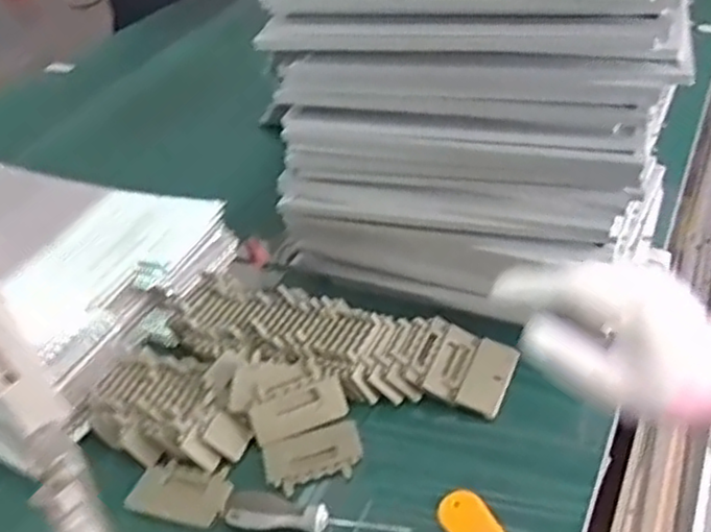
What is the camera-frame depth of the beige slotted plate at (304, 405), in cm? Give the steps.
Edges: (249, 423), (342, 390)
Actual span across the line of sight ≈ 9.4 cm
Span in pixels = √((342 - 249)² + (423 - 390)²) = 99 px
Focal length ≈ 730 px
Depth = focal length · actual span / span in pixels = 730 · 9.4 / 99 = 69.3 cm
